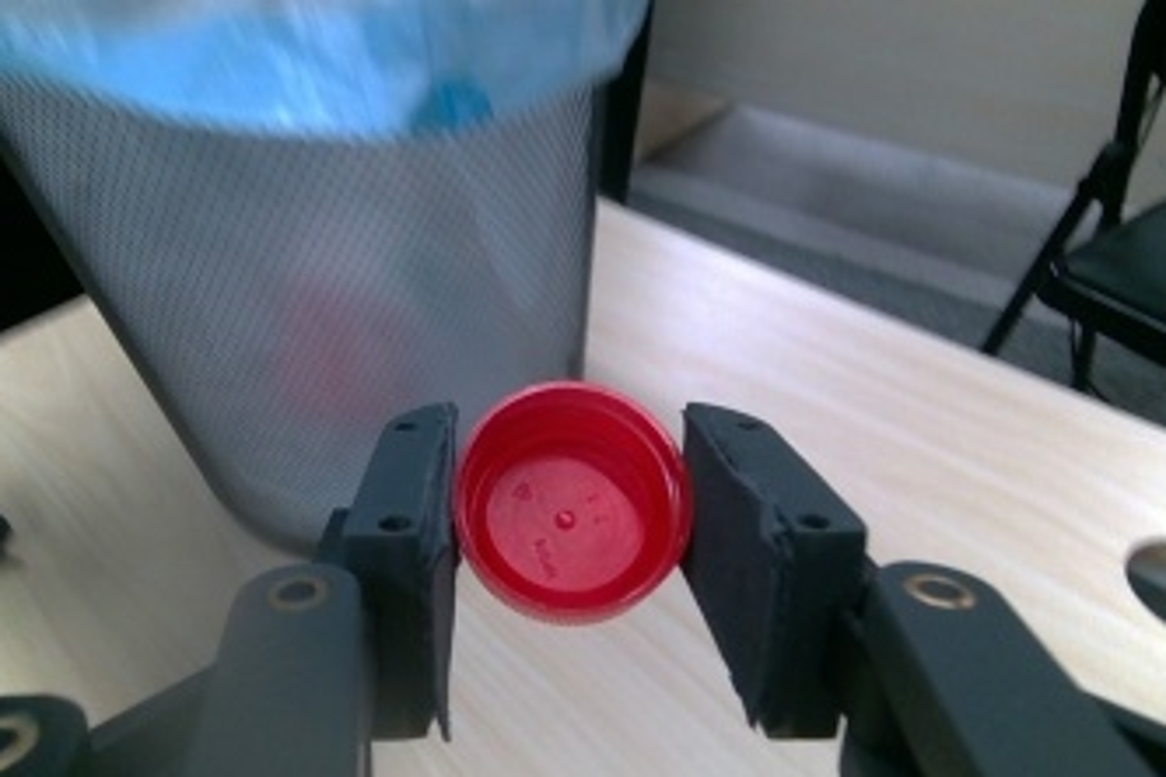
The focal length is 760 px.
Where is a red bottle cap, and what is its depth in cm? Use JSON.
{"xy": [572, 512], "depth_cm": 9.9}
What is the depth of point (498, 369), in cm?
27.9
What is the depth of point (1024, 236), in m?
1.538
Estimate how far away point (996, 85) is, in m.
1.277
